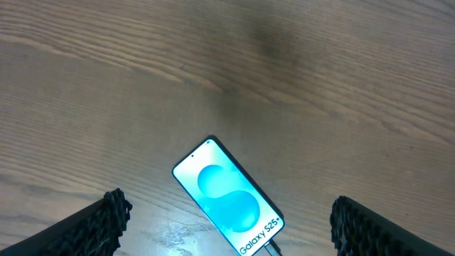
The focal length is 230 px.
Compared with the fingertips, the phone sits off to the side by 1.4 centimetres right.
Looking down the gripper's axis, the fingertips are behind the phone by 15.8 centimetres.
